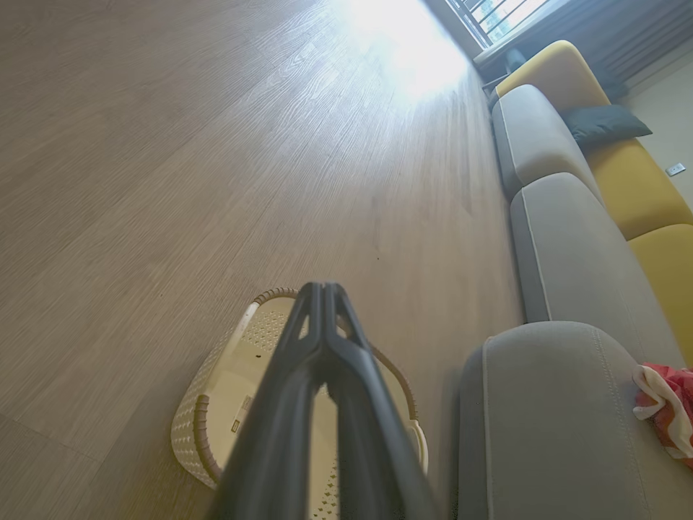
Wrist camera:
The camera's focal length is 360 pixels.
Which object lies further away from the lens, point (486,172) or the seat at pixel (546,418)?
Point (486,172).
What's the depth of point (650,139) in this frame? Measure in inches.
Roughly 99.3 in.
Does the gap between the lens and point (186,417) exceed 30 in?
No.
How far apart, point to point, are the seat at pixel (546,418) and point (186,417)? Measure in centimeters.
Roughly 57.9 cm.
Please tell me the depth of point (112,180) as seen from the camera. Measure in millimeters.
Roughly 516 mm.
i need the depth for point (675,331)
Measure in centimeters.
Roughly 142.1 cm.
